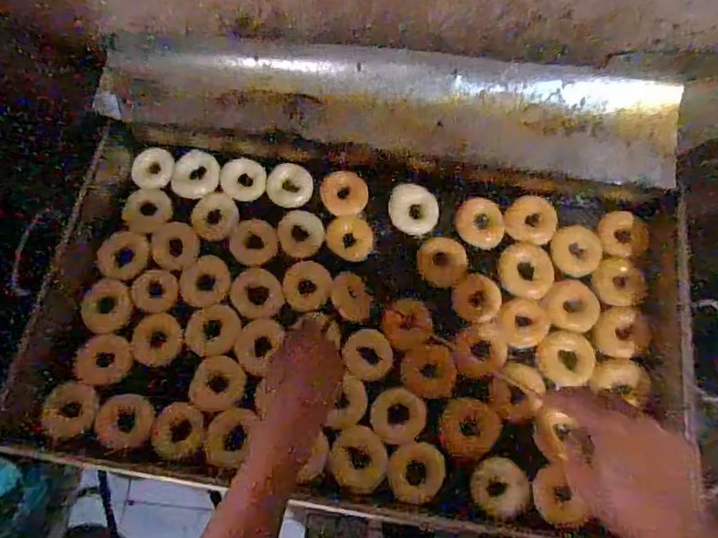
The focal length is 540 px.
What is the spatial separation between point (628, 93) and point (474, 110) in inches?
8.38

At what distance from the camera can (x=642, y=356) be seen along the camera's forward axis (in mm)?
732

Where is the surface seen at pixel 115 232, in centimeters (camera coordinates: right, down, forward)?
(-36.1, -5.6, 81.2)

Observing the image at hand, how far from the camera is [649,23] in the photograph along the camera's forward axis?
0.624m

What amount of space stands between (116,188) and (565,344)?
0.696 meters

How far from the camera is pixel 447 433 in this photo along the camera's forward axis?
737mm

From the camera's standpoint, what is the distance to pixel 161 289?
31.48 inches

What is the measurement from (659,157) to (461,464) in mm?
505

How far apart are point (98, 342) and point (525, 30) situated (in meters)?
0.707

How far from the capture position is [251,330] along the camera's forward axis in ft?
2.586

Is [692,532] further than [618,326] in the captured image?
No

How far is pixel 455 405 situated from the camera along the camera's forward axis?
2.446ft

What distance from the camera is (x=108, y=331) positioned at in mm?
779

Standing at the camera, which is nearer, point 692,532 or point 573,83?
point 692,532

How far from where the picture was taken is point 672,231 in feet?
2.448

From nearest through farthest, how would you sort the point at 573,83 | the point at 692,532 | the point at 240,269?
the point at 692,532 → the point at 573,83 → the point at 240,269

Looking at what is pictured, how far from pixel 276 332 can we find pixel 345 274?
0.426 ft

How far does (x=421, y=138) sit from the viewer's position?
0.784 meters

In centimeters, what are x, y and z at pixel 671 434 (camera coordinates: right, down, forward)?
(40.0, 21.2, 69.3)

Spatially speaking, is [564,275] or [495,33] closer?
[495,33]

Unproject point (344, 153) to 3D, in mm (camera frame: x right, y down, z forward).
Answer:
(-23, -177, 810)

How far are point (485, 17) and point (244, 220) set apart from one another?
449 millimetres

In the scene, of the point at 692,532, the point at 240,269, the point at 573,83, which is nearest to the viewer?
the point at 692,532
